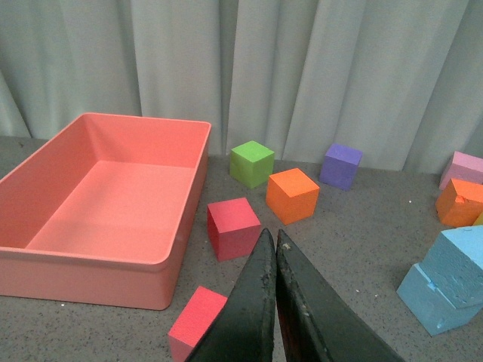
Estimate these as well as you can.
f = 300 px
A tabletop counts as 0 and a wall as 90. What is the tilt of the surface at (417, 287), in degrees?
89°
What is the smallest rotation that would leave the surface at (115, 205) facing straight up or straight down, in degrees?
1°
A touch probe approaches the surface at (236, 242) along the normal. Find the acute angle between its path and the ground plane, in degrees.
1°
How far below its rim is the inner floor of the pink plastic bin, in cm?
10.0 centimeters
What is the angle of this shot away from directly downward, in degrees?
55°
